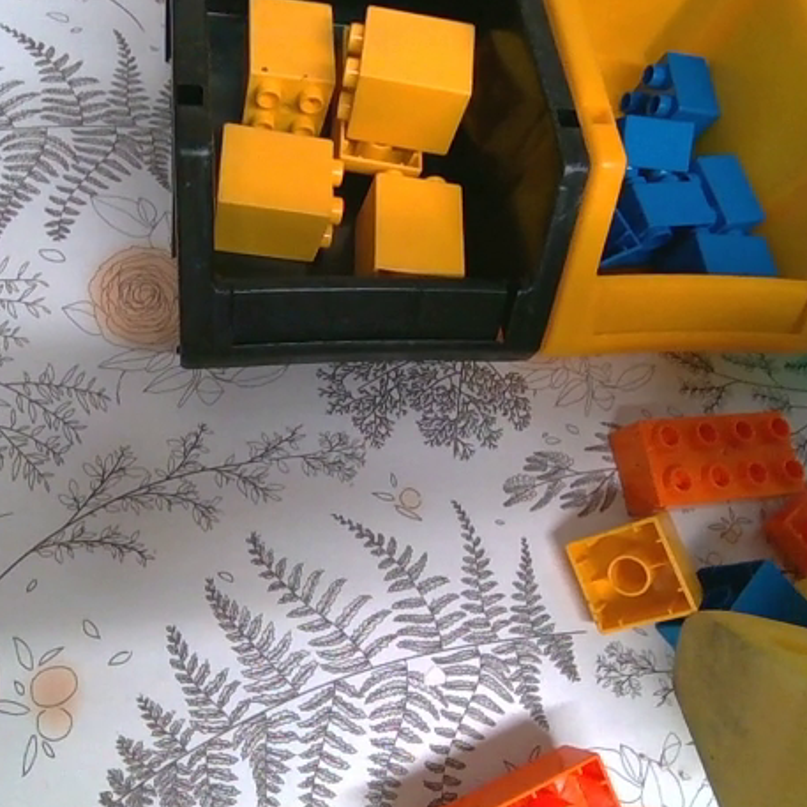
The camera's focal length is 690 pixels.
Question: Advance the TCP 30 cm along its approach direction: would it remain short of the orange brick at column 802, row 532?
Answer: no

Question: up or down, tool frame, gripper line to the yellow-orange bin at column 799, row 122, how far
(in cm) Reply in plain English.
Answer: Shift 5.3 cm up to line up.

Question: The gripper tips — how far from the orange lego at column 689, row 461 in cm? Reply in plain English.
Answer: 20.0 cm from the fingertips.

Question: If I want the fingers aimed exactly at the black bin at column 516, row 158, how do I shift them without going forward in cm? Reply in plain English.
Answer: Correction is 6.2 cm right and 4.4 cm up.

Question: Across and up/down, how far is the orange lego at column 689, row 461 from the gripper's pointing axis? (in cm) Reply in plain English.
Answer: To center the orange lego at column 689, row 461 on the tool axis, the gripper moves 13.0 cm right and 5.6 cm down.

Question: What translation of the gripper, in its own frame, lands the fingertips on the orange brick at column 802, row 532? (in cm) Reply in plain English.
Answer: Shift 17.6 cm right, 8.3 cm down and 13.5 cm forward.

